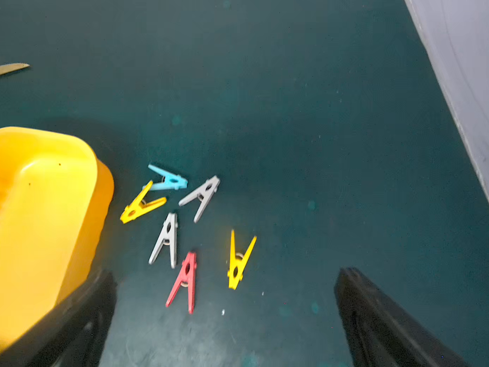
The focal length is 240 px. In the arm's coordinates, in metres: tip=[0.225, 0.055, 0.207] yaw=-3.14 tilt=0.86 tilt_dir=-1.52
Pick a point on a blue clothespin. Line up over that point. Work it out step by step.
Blue clothespin: pixel (175, 182)
Going straight down, the gripper lands at: (228, 269)
Offset right in the image ≈ -0.069 m
Offset up in the image ≈ 0.098 m
Image right, in the arm's axes = (cos(yaw), sin(yaw)) = (cos(-3.14), sin(-3.14)) = (-1.000, -0.002)
Image up, in the arm's axes = (-sin(yaw), cos(yaw)) = (0.002, -1.000)
Move = offset right · image right + offset up · image up = -0.069 · (-1.000, -0.002) + 0.098 · (0.002, -1.000) = (0.069, -0.098) m
Target = tip + move = (0.225, 0.055) + (0.069, -0.098) = (0.294, -0.043) m
Distance to move = √(0.069² + (-0.098)²) = 0.120 m
Already lined up (within 0.02 m)? 0.120 ≥ 0.02, so no
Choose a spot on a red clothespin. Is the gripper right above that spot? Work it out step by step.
Red clothespin: pixel (187, 274)
Going straight down, the gripper lands at: (228, 269)
Offset right in the image ≈ -0.048 m
Offset up in the image ≈ -0.006 m
Image right, in the arm's axes = (cos(yaw), sin(yaw)) = (cos(-3.14), sin(-3.14)) = (-1.000, -0.002)
Image up, in the arm's axes = (-sin(yaw), cos(yaw)) = (0.002, -1.000)
Move = offset right · image right + offset up · image up = -0.048 · (-1.000, -0.002) + (-0.006) · (0.002, -1.000) = (0.048, 0.006) m
Target = tip + move = (0.225, 0.055) + (0.048, 0.006) = (0.273, 0.061) m
Distance to move = √(0.048² + 0.006²) = 0.048 m
Lined up (within 0.02 m)? 0.048 ≥ 0.02, so no
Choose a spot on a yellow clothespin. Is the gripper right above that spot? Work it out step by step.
Yellow clothespin: pixel (137, 208)
Going straight down, the gripper lands at: (228, 269)
Offset right in the image ≈ -0.115 m
Offset up in the image ≈ 0.065 m
Image right, in the arm's axes = (cos(yaw), sin(yaw)) = (cos(-3.14), sin(-3.14)) = (-1.000, -0.002)
Image up, in the arm's axes = (-sin(yaw), cos(yaw)) = (0.002, -1.000)
Move = offset right · image right + offset up · image up = -0.115 · (-1.000, -0.002) + 0.065 · (0.002, -1.000) = (0.115, -0.065) m
Target = tip + move = (0.225, 0.055) + (0.115, -0.065) = (0.340, -0.010) m
Distance to move = √(0.115² + (-0.065)²) = 0.132 m
Lined up (within 0.02 m)? 0.132 ≥ 0.02, so no
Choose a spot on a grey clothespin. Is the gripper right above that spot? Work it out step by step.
Grey clothespin: pixel (206, 191)
Going straight down, the gripper lands at: (228, 269)
Offset right in the image ≈ -0.028 m
Offset up in the image ≈ 0.086 m
Image right, in the arm's axes = (cos(yaw), sin(yaw)) = (cos(-3.14), sin(-3.14)) = (-1.000, -0.002)
Image up, in the arm's axes = (-sin(yaw), cos(yaw)) = (0.002, -1.000)
Move = offset right · image right + offset up · image up = -0.028 · (-1.000, -0.002) + 0.086 · (0.002, -1.000) = (0.028, -0.086) m
Target = tip + move = (0.225, 0.055) + (0.028, -0.086) = (0.253, -0.031) m
Distance to move = √(0.028² + (-0.086)²) = 0.090 m
Lined up (within 0.02 m)? 0.090 ≥ 0.02, so no
